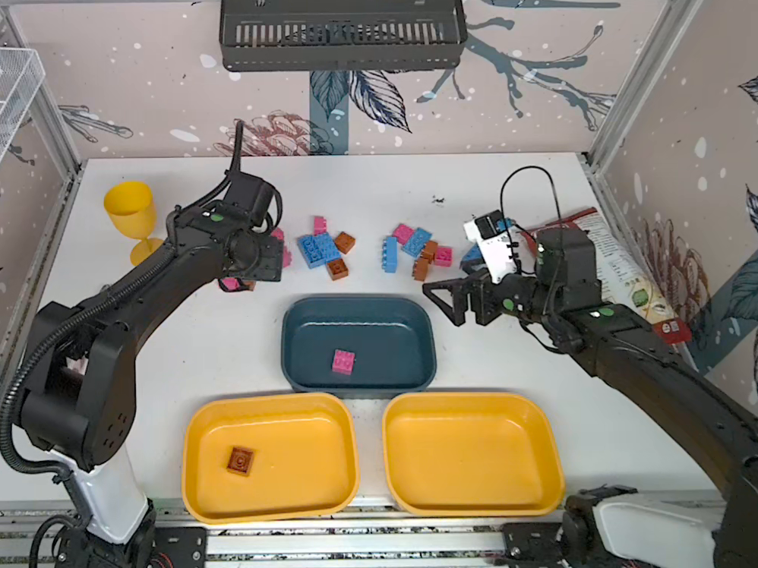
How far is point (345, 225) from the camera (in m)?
1.12
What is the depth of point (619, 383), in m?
0.58
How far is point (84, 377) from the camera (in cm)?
47.3
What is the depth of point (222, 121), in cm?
122.7
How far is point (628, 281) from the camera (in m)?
0.99
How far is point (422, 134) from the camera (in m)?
1.25
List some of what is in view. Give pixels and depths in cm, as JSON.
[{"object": "brown lego brick upside down", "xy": [239, 460], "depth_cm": 81.2}, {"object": "large blue lego brick", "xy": [318, 249], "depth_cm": 107.2}, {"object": "blue lego brick right group", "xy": [419, 237], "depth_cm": 110.6}, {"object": "blue upright lego brick", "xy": [390, 253], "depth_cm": 106.2}]
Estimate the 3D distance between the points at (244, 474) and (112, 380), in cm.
42.5
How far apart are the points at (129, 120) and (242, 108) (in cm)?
25.5
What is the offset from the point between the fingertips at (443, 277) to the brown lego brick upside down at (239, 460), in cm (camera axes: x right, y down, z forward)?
-30.8, 26.5, -3.2
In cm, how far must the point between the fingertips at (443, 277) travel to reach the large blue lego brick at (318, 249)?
29.6
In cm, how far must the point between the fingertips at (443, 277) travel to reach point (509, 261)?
12.0
